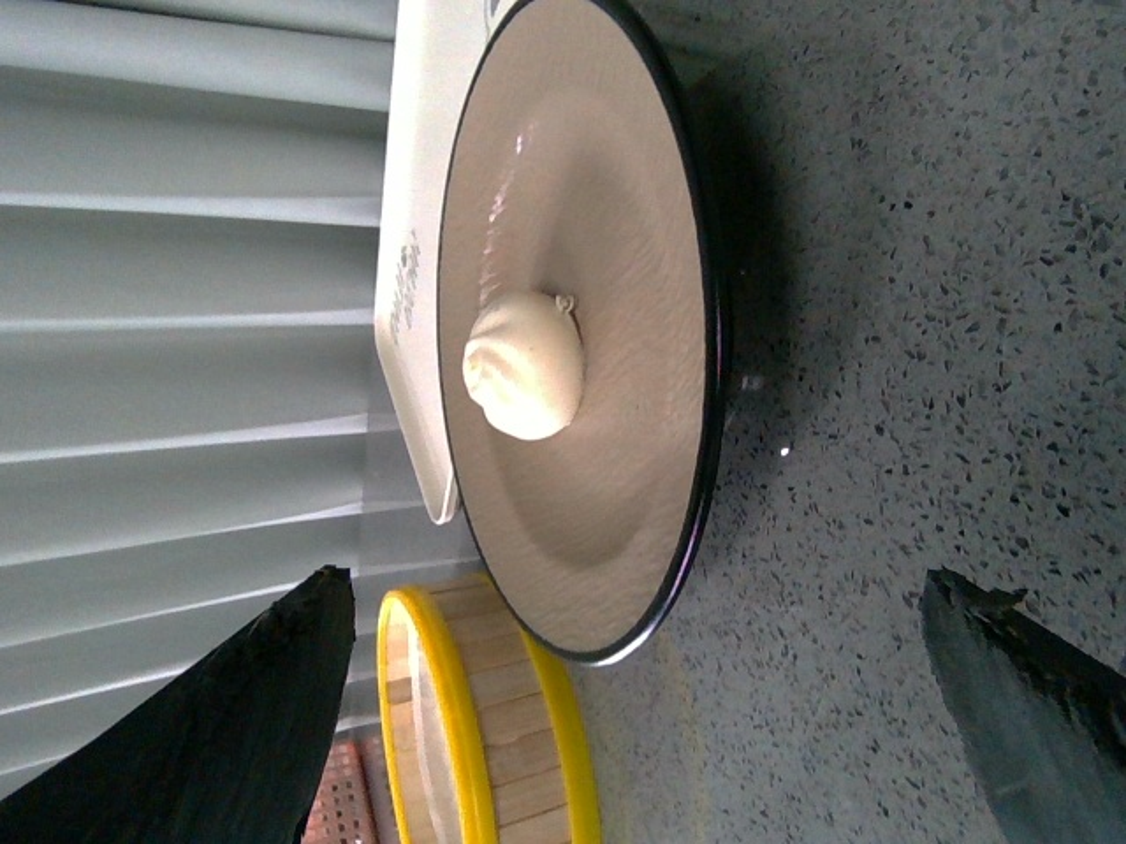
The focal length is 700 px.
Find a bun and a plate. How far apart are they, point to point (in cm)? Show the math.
Bun: pixel (523, 368), depth ~ 25.3 cm
Plate: pixel (599, 211), depth ~ 24.5 cm
Difference across the image ~ 6.1 cm
Depth difference = 25.3 - 24.5 = 0.8 cm
Total distance = sqrt(difference across the image**2 + depth difference**2) = sqrt(6.1**2 + 0.8**2) = 6.2 cm
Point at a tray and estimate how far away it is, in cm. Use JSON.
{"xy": [409, 264], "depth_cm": 58.7}
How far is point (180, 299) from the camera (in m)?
0.667
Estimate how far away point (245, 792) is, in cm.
7.3
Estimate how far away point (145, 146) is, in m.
0.584
